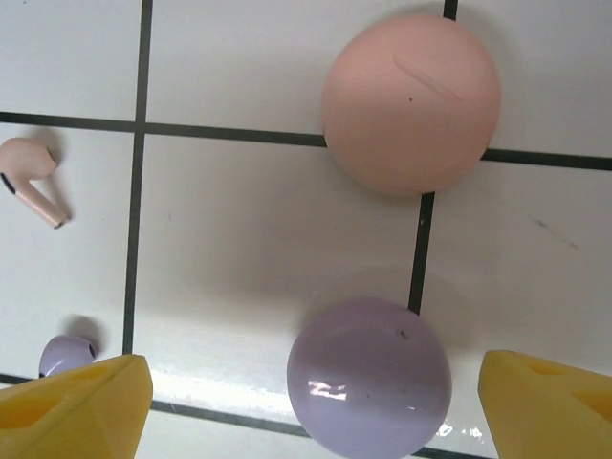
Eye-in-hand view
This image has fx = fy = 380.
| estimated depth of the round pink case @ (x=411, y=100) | 10 cm. |
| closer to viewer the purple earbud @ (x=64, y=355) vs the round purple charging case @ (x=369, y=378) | The round purple charging case. |
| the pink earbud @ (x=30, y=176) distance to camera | 13 cm. |
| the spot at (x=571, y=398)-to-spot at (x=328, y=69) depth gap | 5 cm. |
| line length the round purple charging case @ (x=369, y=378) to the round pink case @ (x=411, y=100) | 8 cm. |
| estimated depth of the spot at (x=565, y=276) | 12 cm. |
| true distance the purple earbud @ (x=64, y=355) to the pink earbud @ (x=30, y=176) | 6 cm. |
